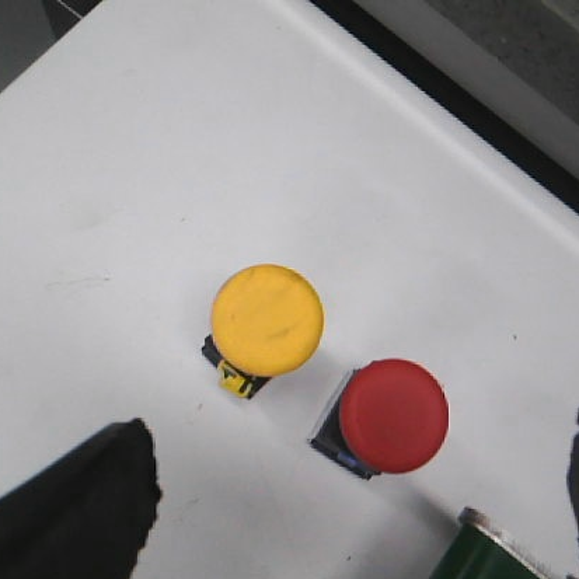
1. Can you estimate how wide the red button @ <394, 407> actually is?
3.8 centimeters
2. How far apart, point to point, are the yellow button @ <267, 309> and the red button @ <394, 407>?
5.5 centimeters
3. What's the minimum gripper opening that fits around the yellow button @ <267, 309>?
3.8 centimeters
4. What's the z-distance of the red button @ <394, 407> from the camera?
23.8 centimeters
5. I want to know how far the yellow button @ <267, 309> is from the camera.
23.6 centimeters
